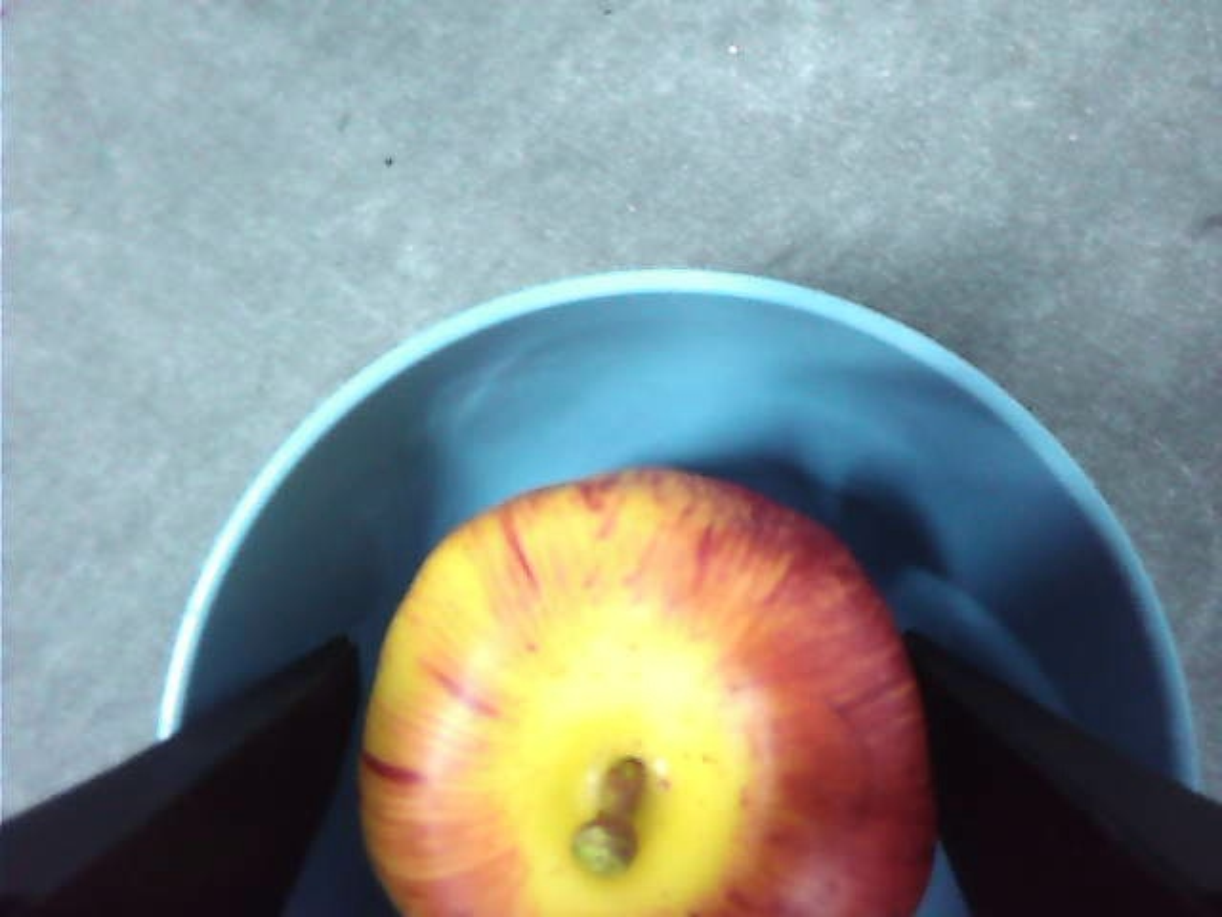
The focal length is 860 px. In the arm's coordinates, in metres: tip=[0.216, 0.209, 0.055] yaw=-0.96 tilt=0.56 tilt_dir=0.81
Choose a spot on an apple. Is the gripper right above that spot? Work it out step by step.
Apple: at (638, 707)
Going straight down, the gripper lands at: (633, 662)
Gap right in the image ~ 0.003 m
Gap up in the image ~ -0.003 m
Image right, in the arm's axes = (cos(yaw), sin(yaw)) = (cos(-0.96), sin(-0.96)) = (0.574, -0.819)
Image up, in the arm's axes = (-sin(yaw), cos(yaw)) = (0.819, 0.574)
Move = gap right * image right + gap up * image up = 0.003 * (0.574, -0.819) + (-0.003) * (0.819, 0.574) = (-0.001, -0.004) m
Target = tip + move = (0.216, 0.209) + (-0.001, -0.004) = (0.215, 0.205) m
Distance to move = sqrt((-0.001)**2 + (-0.004)**2) = 0.004 m
Lined up (within 0.02 m)? 0.004 < 0.02, so yes
